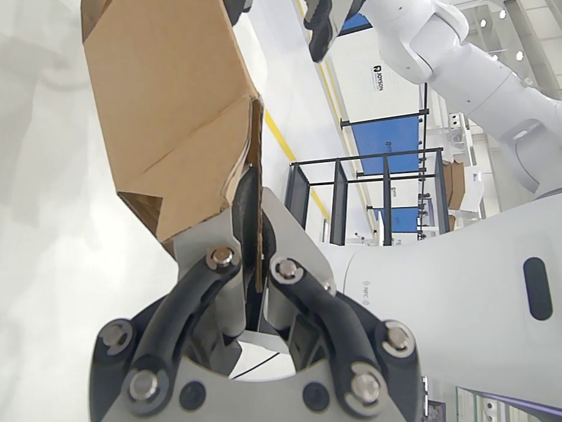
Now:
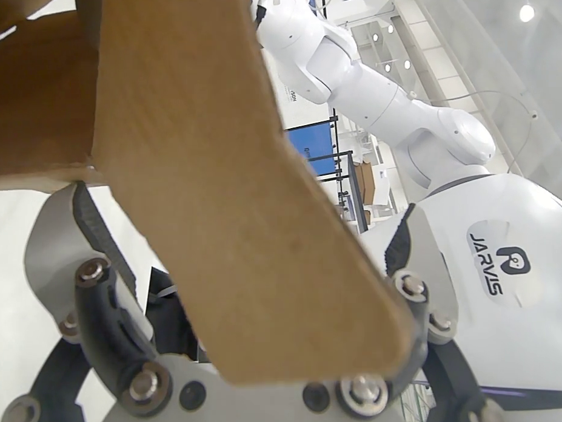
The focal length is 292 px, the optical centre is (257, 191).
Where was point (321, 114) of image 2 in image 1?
[410, 105]
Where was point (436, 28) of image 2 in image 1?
[559, 14]
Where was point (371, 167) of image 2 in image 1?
[464, 168]
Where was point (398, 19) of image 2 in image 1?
[512, 3]
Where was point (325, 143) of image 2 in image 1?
[411, 138]
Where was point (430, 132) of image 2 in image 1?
[543, 125]
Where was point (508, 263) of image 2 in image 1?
out of view
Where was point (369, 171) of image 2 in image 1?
[460, 172]
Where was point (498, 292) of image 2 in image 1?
out of view
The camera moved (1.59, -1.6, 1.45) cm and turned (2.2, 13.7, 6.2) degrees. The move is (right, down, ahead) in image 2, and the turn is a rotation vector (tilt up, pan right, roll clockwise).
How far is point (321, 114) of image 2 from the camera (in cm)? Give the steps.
Same point in image 1: (410, 105)
Lens distortion: small
With the camera's turn undone = (410, 105) rotated by (-2.2, -13.7, -6.2) degrees = (320, 113)
Disparity in x = 320 − 321 = -1 px, too small to triangulate
Depth ≈ 405.3 cm
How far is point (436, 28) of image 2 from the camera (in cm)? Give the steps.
Same point in image 1: (559, 14)
Lens distortion: too large to triangulate
Depth ≈ 462.2 cm
